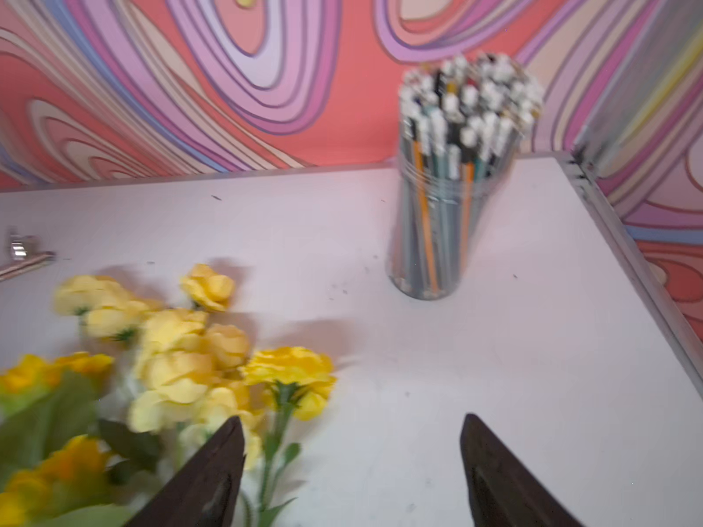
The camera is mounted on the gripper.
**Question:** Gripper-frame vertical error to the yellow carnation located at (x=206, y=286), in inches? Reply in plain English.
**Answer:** The up/down offset of the yellow carnation located at (x=206, y=286) from the tool axis, in the tool frame, is 2.3 in down.

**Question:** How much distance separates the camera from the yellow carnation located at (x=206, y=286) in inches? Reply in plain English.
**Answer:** Seen from the camera, the yellow carnation located at (x=206, y=286) lies at a depth of 11.3 in.

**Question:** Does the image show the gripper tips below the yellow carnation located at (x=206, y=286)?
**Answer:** Yes.

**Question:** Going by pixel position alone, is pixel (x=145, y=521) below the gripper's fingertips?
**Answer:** Yes.

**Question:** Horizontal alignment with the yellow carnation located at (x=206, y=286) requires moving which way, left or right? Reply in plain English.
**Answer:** To grasp the yellow carnation located at (x=206, y=286), the jaws have to slide left.

